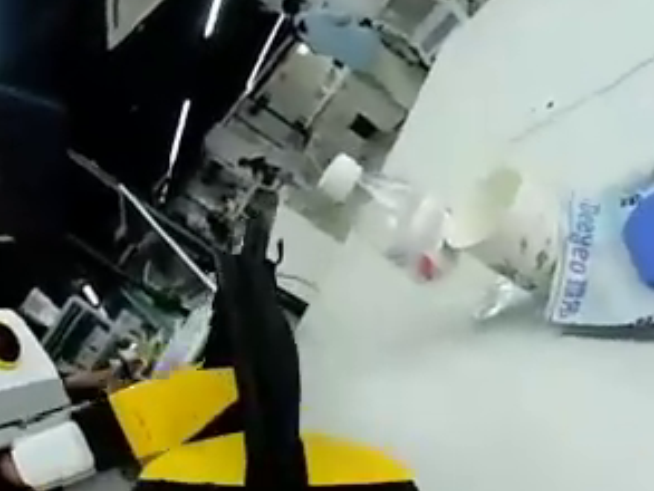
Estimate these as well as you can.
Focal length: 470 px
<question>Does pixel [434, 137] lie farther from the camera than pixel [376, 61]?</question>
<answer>No</answer>
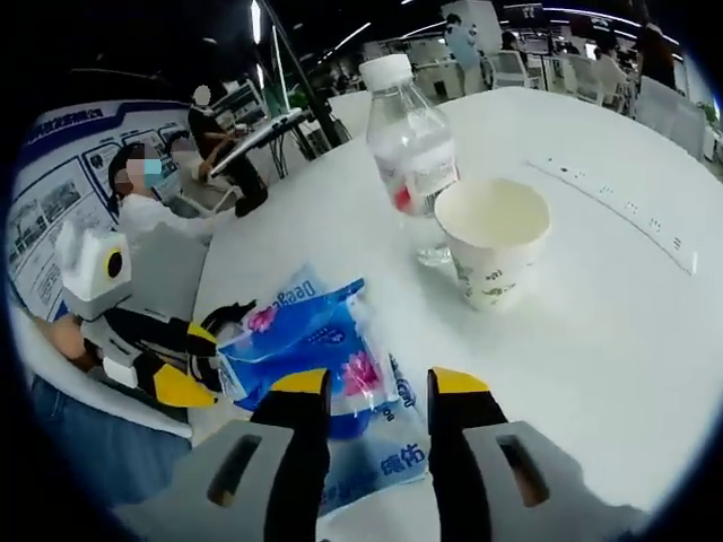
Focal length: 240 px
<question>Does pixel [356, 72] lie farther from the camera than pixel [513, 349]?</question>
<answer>Yes</answer>
